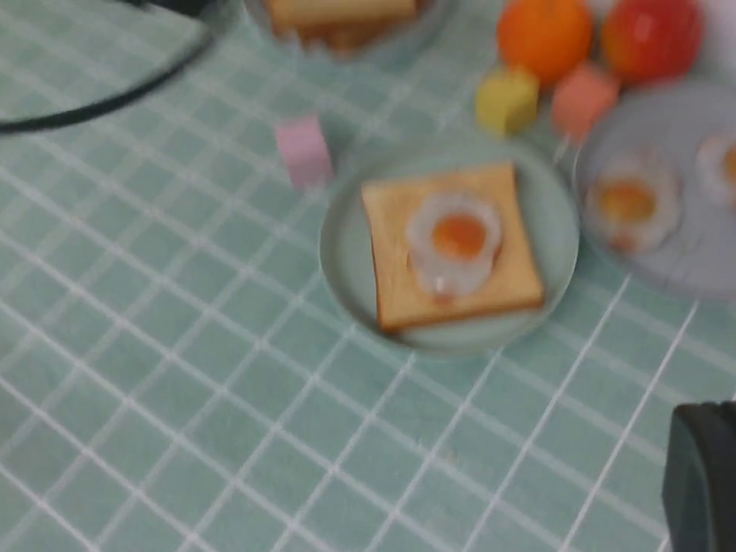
At the same range, which of the plate at (447, 152) or the egg at (454, 223) would return fewer points to a depth camera?
Answer:
The egg
A slot cut to match the width of the plate at (447, 152) is used for the egg at (454, 223). Is the slot too wide or too narrow for it?
Answer:
Too wide
To approach the toast at (512, 292), should a gripper at the image's centre head left or right in the picture?
Answer:
Right
Suppose the picture is rotated 270 degrees clockwise. Is the toast at (512, 292) then in the top or bottom half?
Answer:
Top
